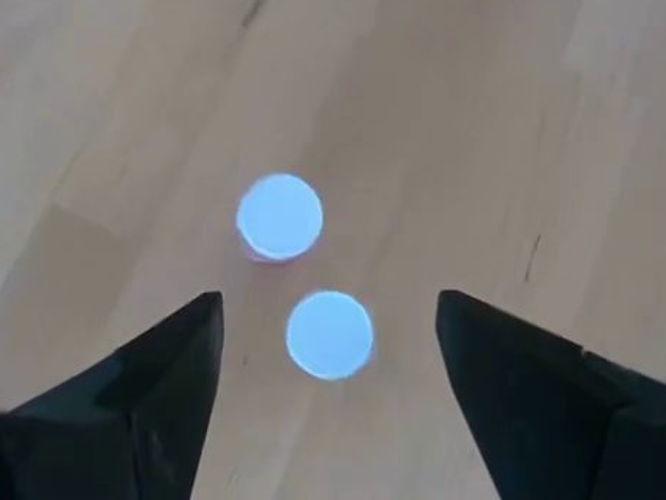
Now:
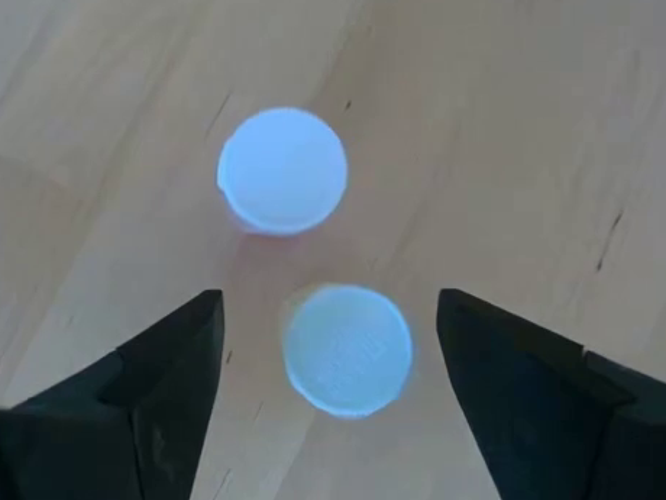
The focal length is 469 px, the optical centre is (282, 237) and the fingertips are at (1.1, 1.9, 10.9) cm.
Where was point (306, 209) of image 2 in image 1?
[297, 241]
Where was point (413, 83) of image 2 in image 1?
[371, 149]
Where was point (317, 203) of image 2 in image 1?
[304, 237]
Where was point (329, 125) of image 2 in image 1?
[309, 184]
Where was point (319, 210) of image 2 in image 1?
[305, 242]
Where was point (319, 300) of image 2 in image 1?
[308, 305]
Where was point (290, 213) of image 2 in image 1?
[288, 244]
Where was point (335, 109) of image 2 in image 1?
[313, 172]
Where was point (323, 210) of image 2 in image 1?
[307, 242]
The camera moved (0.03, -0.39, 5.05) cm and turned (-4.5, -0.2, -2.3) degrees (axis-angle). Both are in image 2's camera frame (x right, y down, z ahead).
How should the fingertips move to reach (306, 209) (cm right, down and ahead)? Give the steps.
In image 1: (297, 241)
Lens distortion: small
Corrected for the turn = (297, 241) rotated by (4.5, 0.2, 2.3) degrees = (299, 205)
Shift in x = 299 - 306 = -7 px, too small to triangulate
Depth by eye: about 9.4 cm
Right of the camera = (x - centre x) * depth / focal length = (306 - 282) * 9.4 / 469 = 0.5 cm
Down from the camera = (y - centre y) * depth / focal length = (209 - 237) * 9.4 / 469 = -0.6 cm
From the fingertips = (right, down, depth) - fingertips = (0.5, -0.6, 9.4) - (1.1, 1.9, 10.9) = (-0.6, -2.5, -1.5) cm
If I closed now, would that point be between the fingertips? no
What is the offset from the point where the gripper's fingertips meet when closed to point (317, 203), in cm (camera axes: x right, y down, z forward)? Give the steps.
In image 1: (304, 237)
Lens distortion: small
Corrected for the turn = (304, 237) rotated by (4.5, 0.2, 2.3) degrees = (306, 201)
Shift in x = 306 - 317 = -11 px
Pixels from centre = 306 - 282 = 24 px
Depth = (focal length * move right - pixels from centre * move ahead) / shift = (469 * 0.03 - 24 * 5.05) / (-11) = (14.07 - 121.2) / (-11) = -107.13 / (-11) = 9.7 cm
Right of the camera = (x - centre x) * depth / focal length = (317 - 282) * 9.7 / 469 = 0.7 cm
Down from the camera = (y - centre y) * depth / focal length = (203 - 237) * 9.7 / 469 = -0.7 cm
From the fingertips = (right, down, depth) - fingertips = (0.7, -0.7, 9.7) - (1.1, 1.9, 10.9) = (-0.4, -2.6, -1.2) cm
If I closed now, would that point be between the fingertips? no
